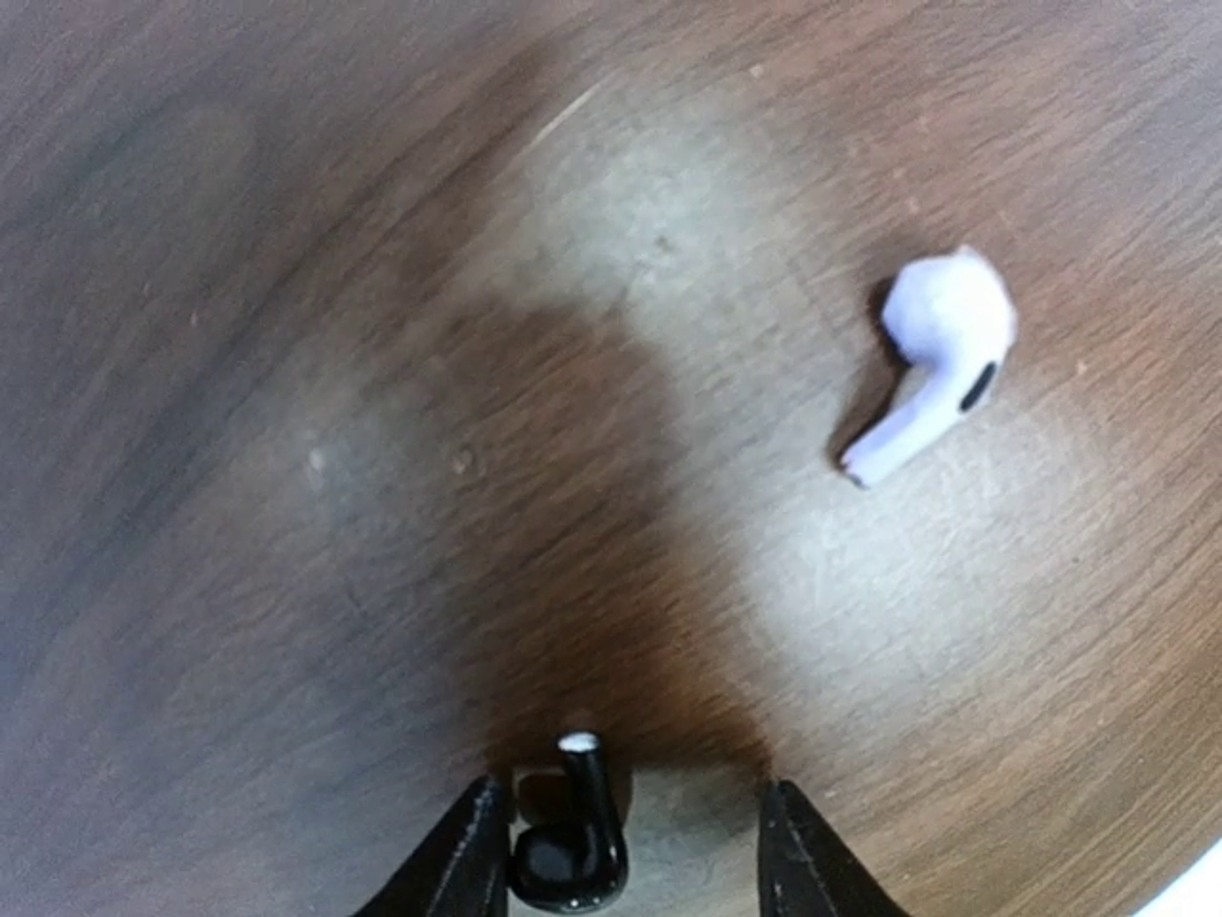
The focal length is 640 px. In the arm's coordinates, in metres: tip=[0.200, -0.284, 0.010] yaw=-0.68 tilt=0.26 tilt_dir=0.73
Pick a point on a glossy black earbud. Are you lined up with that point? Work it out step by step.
Glossy black earbud: pixel (569, 843)
Going straight down, the gripper lands at: (634, 811)
Offset right in the picture ≈ -0.010 m
Offset up in the picture ≈ -0.002 m
Picture right, in the arm's axes = (cos(yaw), sin(yaw)) = (cos(-0.68), sin(-0.68)) = (0.778, -0.629)
Picture up, in the arm's axes = (-sin(yaw), cos(yaw)) = (0.629, 0.778)
Move = offset right * picture right + offset up * picture up = -0.010 * (0.778, -0.629) + (-0.002) * (0.629, 0.778) = (-0.009, 0.005) m
Goal = tip + move = (0.200, -0.284) + (-0.009, 0.005) = (0.191, -0.279) m
Distance to move = sqrt((-0.009)^2 + 0.005^2) = 0.010 m
Lined up (within 0.02 m)? 0.010 < 0.02, so yes
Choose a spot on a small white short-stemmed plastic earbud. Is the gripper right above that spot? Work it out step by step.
Small white short-stemmed plastic earbud: pixel (928, 363)
Going straight down, the gripper lands at: (634, 811)
Offset right in the picture ≈ 0.037 m
Offset up in the picture ≈ 0.069 m
Picture right, in the arm's axes = (cos(yaw), sin(yaw)) = (cos(-0.68), sin(-0.68)) = (0.778, -0.629)
Picture up, in the arm's axes = (-sin(yaw), cos(yaw)) = (0.629, 0.778)
Move = offset right * picture right + offset up * picture up = 0.037 * (0.778, -0.629) + 0.069 * (0.629, 0.778) = (0.072, 0.030) m
Goal = tip + move = (0.200, -0.284) + (0.072, 0.030) = (0.272, -0.254) m
Distance to move = sqrt(0.072^2 + 0.030^2) = 0.078 m
Lined up (within 0.02 m)? 0.078 >= 0.02, so no
